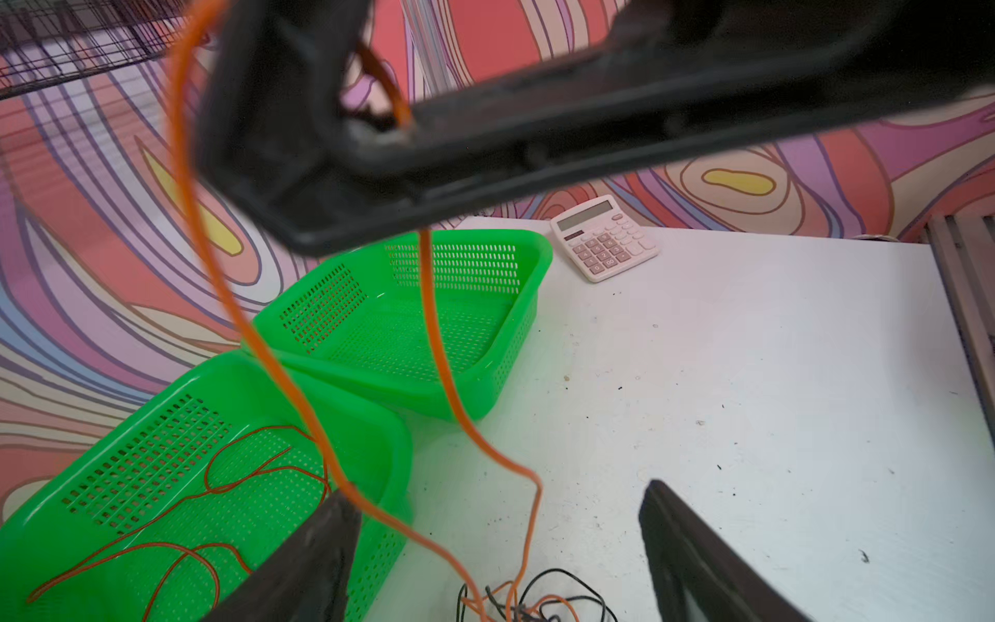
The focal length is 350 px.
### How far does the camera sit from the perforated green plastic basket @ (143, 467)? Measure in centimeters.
39.4 cm.

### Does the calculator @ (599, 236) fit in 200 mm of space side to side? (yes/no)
Yes.

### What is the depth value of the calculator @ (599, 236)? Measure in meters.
0.549 m.

